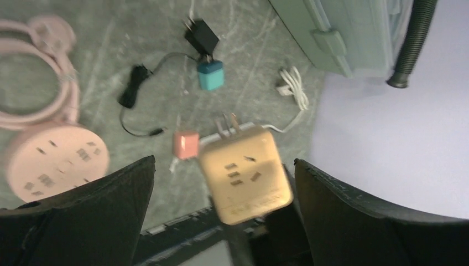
1. Say whether the teal charger seen at (210, 71) is less than 10 cm from the pincer tips.
No.
2. Is the closest approach of the TCP's axis to the tan plug adapter seen at (240, 160) within 4.3 cm?
Yes.
3. Along the gripper's pointing direction, how far is the fingertip plane from the tan plug adapter seen at (240, 160)? Answer in centimetres.
1.0 cm.
